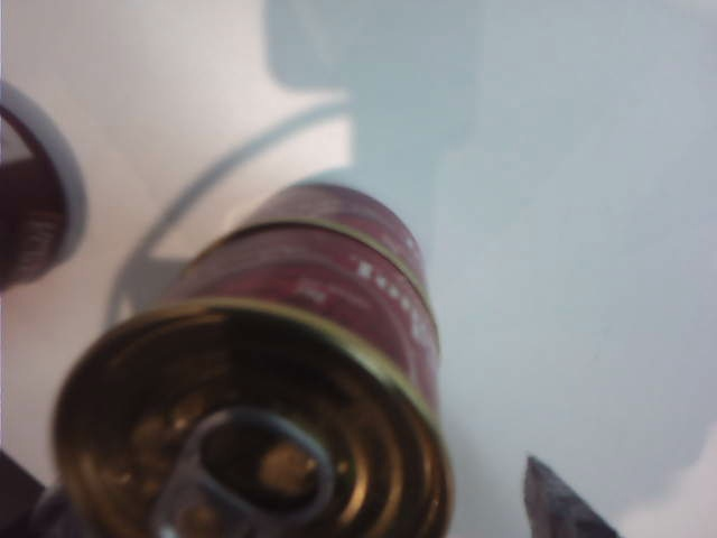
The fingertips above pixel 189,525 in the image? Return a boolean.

true

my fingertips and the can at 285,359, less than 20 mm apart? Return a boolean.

false

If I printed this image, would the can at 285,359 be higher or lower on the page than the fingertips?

higher

